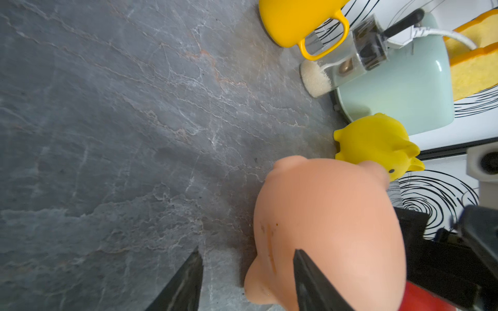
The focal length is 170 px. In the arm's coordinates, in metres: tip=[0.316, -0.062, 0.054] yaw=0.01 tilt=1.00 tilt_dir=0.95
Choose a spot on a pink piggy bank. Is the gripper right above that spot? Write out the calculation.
Pink piggy bank: at (324, 211)
Spot straight below the gripper: (202, 243)
Gap right in the image ~ 0.033 m
Gap up in the image ~ 0.022 m
Image right, in the arm's axes = (cos(yaw), sin(yaw)) = (cos(0.01), sin(0.01)) = (1.000, 0.010)
Image up, in the arm's axes = (-sin(yaw), cos(yaw)) = (-0.010, 1.000)
Move = gap right * image right + gap up * image up = 0.033 * (1.000, 0.010) + 0.022 * (-0.010, 1.000) = (0.033, 0.022) m
Goal = tip + move = (0.316, -0.062) + (0.033, 0.022) = (0.349, -0.040) m
Length of the move = sqrt(0.033**2 + 0.022**2) = 0.040 m
Lined up (within 0.02 m)? 0.040 >= 0.02, so no
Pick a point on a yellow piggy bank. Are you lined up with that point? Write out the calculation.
Yellow piggy bank: at (374, 139)
Spot straight below the gripper: (202, 243)
Gap right in the image ~ 0.255 m
Gap up in the image ~ 0.122 m
Image right, in the arm's axes = (cos(yaw), sin(yaw)) = (cos(0.01), sin(0.01)) = (1.000, 0.010)
Image up, in the arm's axes = (-sin(yaw), cos(yaw)) = (-0.010, 1.000)
Move = gap right * image right + gap up * image up = 0.255 * (1.000, 0.010) + 0.122 * (-0.010, 1.000) = (0.254, 0.125) m
Goal = tip + move = (0.316, -0.062) + (0.254, 0.125) = (0.570, 0.063) m
Length of the move = sqrt(0.254**2 + 0.125**2) = 0.283 m
Lined up (within 0.02 m)? 0.283 >= 0.02, so no
